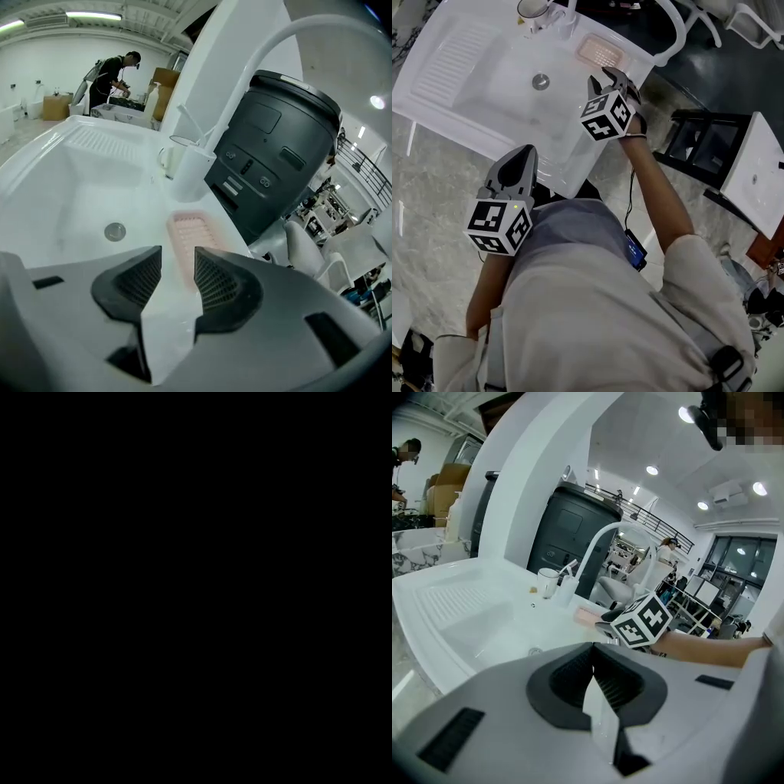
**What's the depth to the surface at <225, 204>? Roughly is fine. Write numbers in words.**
twenty-six inches

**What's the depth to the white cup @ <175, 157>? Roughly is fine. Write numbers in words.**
ten inches

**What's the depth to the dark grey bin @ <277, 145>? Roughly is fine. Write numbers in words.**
eighteen inches

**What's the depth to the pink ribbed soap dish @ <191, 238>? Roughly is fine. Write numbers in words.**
seven inches

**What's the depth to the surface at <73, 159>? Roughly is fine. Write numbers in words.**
nine inches

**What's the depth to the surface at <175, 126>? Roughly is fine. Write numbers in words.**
nineteen inches

